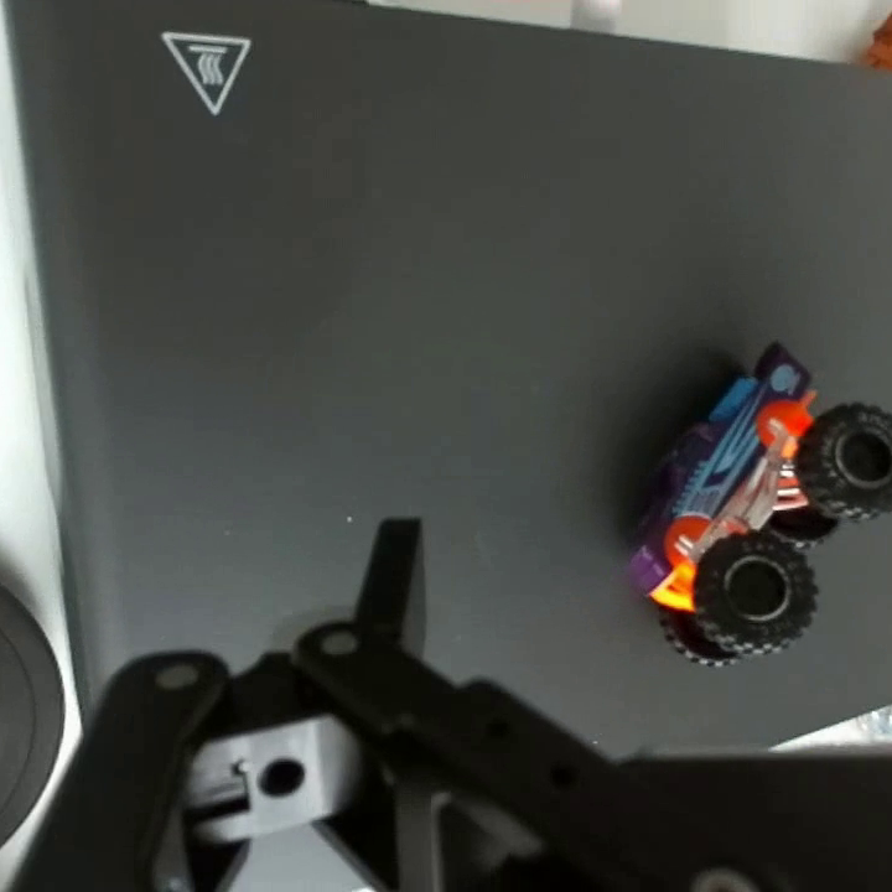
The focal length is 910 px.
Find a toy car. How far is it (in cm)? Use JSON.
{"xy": [773, 472], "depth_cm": 21.5}
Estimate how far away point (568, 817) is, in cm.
7.9
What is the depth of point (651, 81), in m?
0.223
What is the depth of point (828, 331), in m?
0.262
